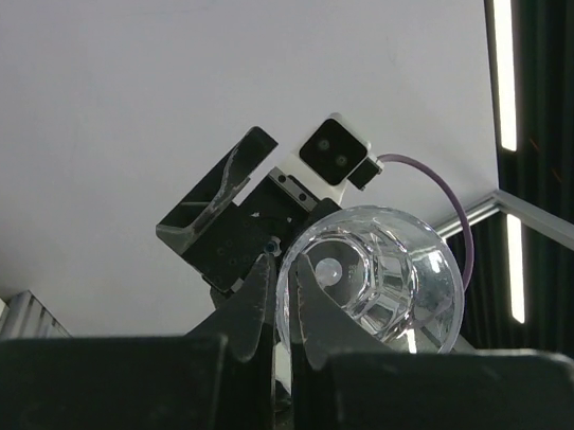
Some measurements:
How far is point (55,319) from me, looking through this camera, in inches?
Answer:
Around 28.8 in.
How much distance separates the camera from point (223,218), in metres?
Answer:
Around 0.277 m.
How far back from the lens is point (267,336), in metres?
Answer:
Around 0.078 m.
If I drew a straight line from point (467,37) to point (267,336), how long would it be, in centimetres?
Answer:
Around 81.9 cm.
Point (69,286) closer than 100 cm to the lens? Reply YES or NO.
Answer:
YES.
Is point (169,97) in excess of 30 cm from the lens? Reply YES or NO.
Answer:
YES.
